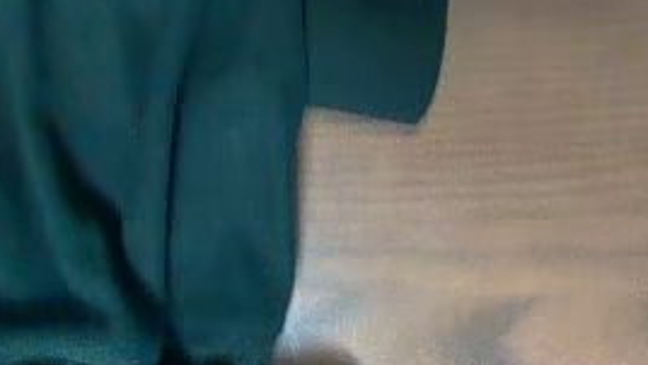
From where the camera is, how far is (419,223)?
0.321 meters

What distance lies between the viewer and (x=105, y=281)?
0.292 meters

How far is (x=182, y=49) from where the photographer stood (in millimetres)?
299

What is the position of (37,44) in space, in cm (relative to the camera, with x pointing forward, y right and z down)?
(29.8, -11.2, -5.4)

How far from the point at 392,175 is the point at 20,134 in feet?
0.484

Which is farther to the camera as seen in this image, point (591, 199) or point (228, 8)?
point (591, 199)

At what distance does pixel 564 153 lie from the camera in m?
0.325

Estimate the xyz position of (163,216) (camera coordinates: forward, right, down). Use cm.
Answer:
(29.7, -6.2, 1.3)

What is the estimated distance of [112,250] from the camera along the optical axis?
296 millimetres

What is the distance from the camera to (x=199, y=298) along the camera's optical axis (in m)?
0.298

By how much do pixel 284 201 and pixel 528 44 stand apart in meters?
0.116

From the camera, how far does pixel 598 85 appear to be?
32.4cm

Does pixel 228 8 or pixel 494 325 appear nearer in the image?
pixel 228 8

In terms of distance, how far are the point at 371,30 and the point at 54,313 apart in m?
0.164

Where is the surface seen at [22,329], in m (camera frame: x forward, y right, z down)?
(0.289, -0.115, 0.056)

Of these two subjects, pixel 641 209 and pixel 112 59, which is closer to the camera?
pixel 112 59

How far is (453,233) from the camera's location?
322 mm

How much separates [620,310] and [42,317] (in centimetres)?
23.1

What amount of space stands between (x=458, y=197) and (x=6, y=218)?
180 millimetres

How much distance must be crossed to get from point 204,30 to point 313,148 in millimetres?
63

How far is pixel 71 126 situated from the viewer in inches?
11.83
